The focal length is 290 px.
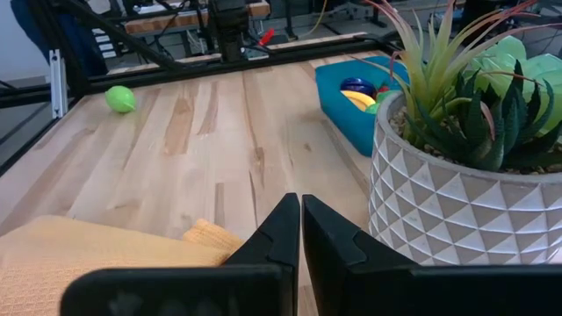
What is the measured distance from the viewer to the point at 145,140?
1.527ft

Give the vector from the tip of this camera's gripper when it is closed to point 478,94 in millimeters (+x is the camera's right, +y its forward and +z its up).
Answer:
(87, 30, 49)

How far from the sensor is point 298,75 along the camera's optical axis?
648 millimetres

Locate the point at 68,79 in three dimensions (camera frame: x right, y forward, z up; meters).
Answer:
(-0.477, 0.642, 0.175)

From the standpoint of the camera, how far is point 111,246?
0.24 m

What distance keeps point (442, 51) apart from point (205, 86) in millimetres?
555

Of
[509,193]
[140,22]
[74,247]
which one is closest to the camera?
[509,193]

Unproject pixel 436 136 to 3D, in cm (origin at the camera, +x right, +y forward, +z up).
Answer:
(9.7, 17.5, 1.2)

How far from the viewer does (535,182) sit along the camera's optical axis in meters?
0.14

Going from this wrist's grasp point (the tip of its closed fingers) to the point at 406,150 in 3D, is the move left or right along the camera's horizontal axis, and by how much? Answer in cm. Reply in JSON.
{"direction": "right", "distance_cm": 6.6}

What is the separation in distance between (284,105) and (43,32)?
1.746 ft

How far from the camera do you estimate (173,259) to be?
0.732 feet

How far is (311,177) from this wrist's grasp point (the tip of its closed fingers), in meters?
0.24

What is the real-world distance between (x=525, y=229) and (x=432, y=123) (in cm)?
7.5

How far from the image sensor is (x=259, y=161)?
38.5cm

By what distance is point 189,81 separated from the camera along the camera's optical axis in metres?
0.69

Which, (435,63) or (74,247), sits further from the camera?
(74,247)

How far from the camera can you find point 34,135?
0.52m

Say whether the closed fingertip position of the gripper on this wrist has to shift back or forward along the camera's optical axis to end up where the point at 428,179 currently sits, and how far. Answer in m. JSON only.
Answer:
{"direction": "forward", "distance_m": 0.057}

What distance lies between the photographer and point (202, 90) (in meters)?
0.63

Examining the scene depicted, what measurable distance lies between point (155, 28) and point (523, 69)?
179.7 cm

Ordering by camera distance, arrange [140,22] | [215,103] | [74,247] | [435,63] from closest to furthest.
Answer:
[435,63] < [74,247] < [215,103] < [140,22]

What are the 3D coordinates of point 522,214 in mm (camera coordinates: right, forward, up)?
(128, 149, -31)

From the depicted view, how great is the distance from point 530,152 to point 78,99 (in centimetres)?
79.8

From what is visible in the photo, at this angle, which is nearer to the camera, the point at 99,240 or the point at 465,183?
the point at 465,183

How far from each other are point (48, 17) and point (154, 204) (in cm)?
53.5

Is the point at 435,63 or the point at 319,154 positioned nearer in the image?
the point at 435,63
